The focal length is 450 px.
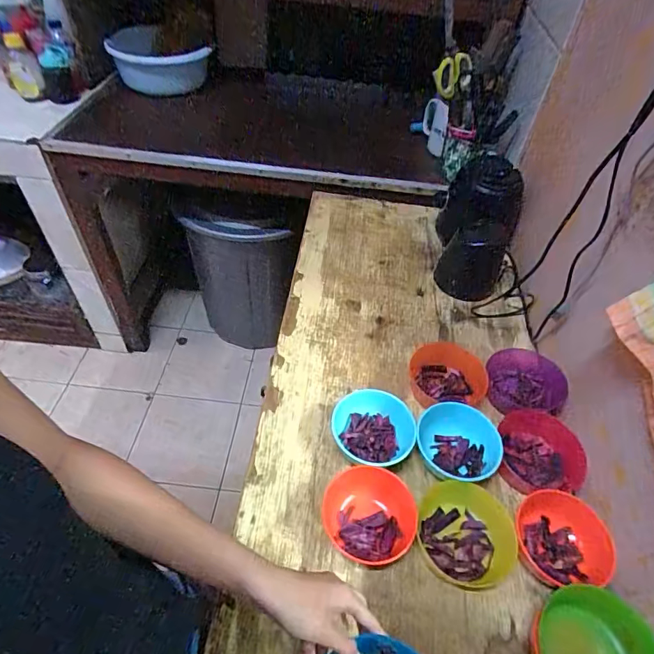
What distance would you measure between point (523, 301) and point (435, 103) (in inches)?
19.26

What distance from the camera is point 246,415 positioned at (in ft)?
4.79

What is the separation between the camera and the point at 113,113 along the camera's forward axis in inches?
44.32

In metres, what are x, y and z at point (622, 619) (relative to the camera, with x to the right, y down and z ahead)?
(0.299, 0.296, 0.452)

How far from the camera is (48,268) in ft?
4.21

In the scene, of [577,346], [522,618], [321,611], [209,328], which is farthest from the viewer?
[209,328]

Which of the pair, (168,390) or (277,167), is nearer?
(277,167)

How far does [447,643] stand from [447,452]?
21.8cm

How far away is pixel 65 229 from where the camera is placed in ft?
3.85

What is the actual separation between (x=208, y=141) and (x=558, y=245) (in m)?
0.89

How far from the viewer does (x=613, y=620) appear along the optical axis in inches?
17.92

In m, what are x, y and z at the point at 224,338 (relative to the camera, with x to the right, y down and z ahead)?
(-0.366, 0.041, 1.592)

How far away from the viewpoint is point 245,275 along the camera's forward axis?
142.2cm

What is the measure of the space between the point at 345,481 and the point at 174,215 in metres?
0.86

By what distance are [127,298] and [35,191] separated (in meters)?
0.40

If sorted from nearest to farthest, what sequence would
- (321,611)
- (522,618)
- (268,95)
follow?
(321,611) < (522,618) < (268,95)

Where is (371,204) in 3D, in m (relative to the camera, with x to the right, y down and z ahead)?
(0.097, -0.263, 0.960)

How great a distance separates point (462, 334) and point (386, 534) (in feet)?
1.26

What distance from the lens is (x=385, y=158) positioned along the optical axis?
1208mm

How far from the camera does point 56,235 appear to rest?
118.5 centimetres

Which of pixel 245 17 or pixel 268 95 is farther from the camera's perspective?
pixel 268 95

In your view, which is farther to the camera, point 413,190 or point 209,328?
point 209,328

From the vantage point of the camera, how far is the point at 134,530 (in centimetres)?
36.9
